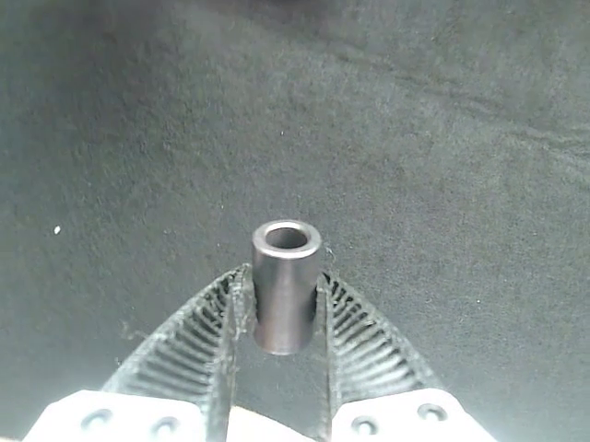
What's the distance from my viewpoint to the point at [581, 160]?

25cm.

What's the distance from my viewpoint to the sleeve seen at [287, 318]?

12cm.

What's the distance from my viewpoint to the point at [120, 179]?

23cm.

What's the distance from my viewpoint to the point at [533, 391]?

24cm.

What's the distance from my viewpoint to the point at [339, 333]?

10cm.

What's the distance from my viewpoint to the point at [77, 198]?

23cm.

